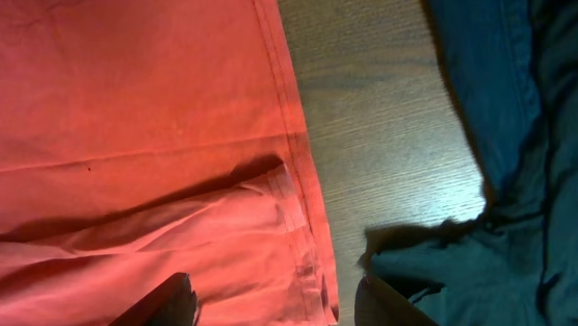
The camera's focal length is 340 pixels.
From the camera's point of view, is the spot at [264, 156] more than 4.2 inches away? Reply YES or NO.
YES
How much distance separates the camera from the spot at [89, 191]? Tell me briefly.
Looks like 10.2 inches.
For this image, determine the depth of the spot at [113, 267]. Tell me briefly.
The depth is 10.9 inches.
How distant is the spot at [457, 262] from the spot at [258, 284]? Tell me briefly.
6.2 inches or so.
